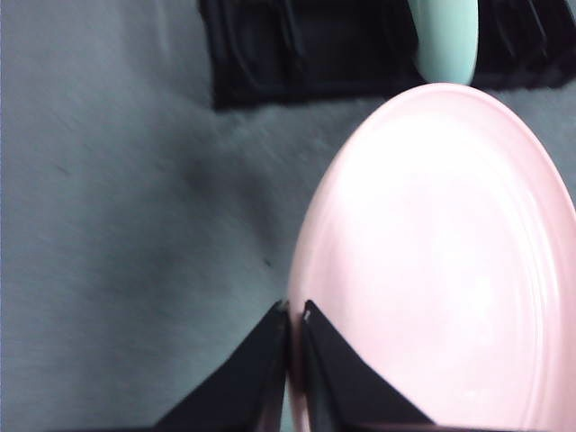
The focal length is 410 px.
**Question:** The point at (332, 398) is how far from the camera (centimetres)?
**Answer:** Approx. 7.5 cm

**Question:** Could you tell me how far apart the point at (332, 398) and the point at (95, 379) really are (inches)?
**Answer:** Approx. 10.9 in

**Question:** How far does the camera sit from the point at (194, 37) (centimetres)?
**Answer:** Approx. 38.6 cm

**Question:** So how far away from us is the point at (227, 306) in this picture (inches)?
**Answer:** Approx. 12.9 in

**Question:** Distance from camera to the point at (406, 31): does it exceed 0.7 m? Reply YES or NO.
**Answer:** NO

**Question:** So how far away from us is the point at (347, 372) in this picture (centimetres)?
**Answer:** Approx. 8.2 cm

